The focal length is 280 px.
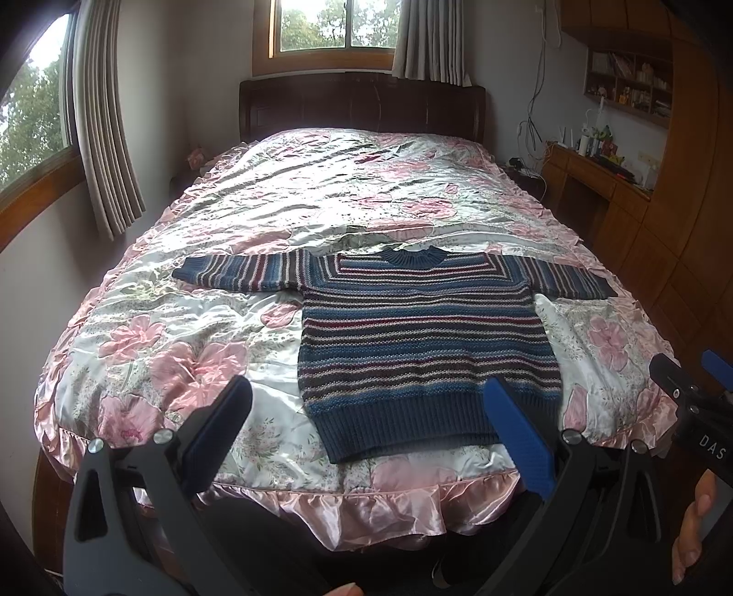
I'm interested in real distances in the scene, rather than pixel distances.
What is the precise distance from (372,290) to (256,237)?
40.6 cm

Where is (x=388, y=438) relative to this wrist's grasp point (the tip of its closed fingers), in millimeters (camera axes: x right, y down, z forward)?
(30, 164, 243)

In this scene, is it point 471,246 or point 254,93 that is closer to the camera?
point 471,246

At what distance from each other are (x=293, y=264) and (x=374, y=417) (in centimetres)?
43.2

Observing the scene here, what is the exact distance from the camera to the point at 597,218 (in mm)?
1608

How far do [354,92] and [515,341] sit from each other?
73.77 inches

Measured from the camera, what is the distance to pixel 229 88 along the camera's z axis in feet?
4.686

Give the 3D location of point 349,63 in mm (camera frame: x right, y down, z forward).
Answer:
(-133, -1674, 1454)

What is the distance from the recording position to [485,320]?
0.548 m

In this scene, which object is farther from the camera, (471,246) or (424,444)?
(471,246)

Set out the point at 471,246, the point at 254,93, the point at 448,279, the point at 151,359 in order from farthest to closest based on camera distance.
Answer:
the point at 254,93, the point at 471,246, the point at 448,279, the point at 151,359

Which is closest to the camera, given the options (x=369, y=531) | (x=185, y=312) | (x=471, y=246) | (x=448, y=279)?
(x=369, y=531)

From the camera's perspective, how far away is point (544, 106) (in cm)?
161.9

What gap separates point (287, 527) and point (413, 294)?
523mm

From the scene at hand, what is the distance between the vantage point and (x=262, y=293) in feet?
1.984

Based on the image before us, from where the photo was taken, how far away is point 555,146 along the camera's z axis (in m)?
1.742

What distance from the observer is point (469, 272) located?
68.7cm

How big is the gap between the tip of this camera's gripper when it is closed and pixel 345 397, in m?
0.309

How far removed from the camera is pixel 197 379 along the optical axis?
0.413 metres

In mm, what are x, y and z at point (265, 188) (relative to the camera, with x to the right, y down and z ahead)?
(-436, -475, 1067)

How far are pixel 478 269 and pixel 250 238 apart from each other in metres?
0.650

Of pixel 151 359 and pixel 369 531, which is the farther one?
pixel 151 359

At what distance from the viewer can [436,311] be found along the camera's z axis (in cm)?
57.5

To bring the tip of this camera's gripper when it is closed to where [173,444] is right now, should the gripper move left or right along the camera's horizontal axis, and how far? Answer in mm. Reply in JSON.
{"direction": "left", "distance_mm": 60}

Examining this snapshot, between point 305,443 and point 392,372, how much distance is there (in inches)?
7.29

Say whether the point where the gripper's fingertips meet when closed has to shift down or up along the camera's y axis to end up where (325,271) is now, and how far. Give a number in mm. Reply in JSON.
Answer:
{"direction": "up", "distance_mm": 109}

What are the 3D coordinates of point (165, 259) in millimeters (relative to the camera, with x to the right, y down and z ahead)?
(-603, -123, 670)
